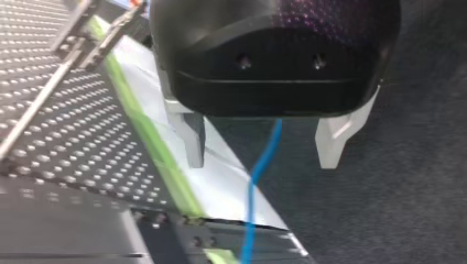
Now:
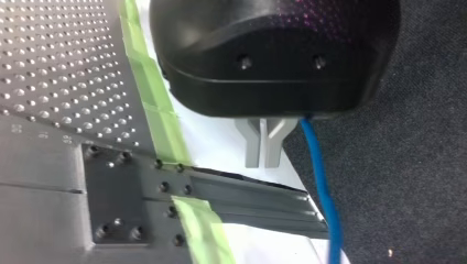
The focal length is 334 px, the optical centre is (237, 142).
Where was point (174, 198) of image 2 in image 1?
[206, 251]
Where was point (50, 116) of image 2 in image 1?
[95, 184]
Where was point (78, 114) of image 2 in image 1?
[115, 179]
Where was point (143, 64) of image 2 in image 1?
[143, 122]
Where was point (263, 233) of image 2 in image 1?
out of view
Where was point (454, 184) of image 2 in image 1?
[412, 214]
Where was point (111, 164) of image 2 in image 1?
[156, 225]
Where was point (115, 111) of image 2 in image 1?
[138, 172]
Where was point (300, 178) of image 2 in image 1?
[280, 218]
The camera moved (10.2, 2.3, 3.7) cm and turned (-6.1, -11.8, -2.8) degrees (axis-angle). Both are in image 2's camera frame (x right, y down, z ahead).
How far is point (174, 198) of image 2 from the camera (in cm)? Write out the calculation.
Match in image 1: (206, 251)
Lens distortion: small
Without the rotation = (206, 251) rotated by (6.1, 11.8, 2.8) degrees = (271, 213)
Shift in x = 271 - 174 = 97 px
Pixels from centre = 271 - 237 = 34 px
Depth = (focal length * move right - pixels from centre * move ahead) / shift = (334 * 10.2 - 34 * 3.7) / 97 = (3406.8 - 125.8) / 97 = 3281 / 97 = 33.8 cm
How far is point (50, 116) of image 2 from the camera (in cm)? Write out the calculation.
Match in image 1: (95, 184)
Lens distortion: small
Without the rotation = (95, 184) rotated by (6.1, 11.8, 2.8) degrees = (170, 142)
Shift in x = 170 - 50 = 120 px
Pixels from centre = 170 - 237 = -67 px
Depth = (focal length * move right - pixels from centre * move ahead) / shift = (334 * 10.2 - (-67) * 3.7) / 120 = (3406.8 - (-247.9)) / 120 = 3654.7 / 120 = 30.5 cm
